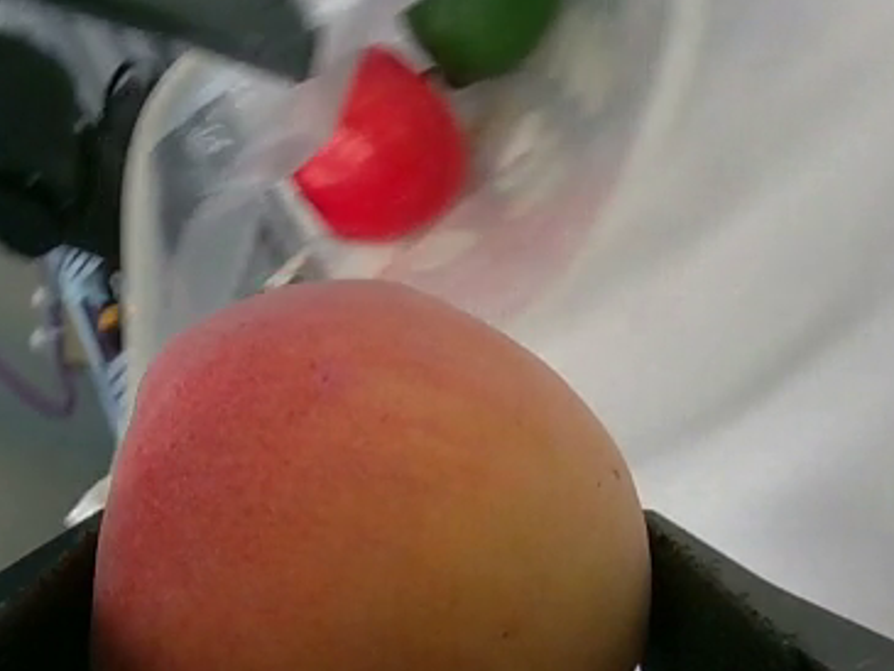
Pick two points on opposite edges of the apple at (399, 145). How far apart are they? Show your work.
Actual span ≈ 8.0 cm
Endpoints: (346, 240), (437, 77)
Apparent span = √((437 - 346)² + (240 - 77)²) = 187 px
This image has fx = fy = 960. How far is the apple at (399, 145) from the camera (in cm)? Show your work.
Distance = focal length × actual span / apparent span = 960 × 8.0 / 187 = 41.1 cm
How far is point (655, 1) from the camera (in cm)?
38.4
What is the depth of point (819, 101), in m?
0.338
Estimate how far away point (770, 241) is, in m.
0.342
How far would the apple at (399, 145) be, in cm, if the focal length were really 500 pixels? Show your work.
Distance = focal length × actual span / apparent span = 500 × 8.0 / 187 = 21.4 cm
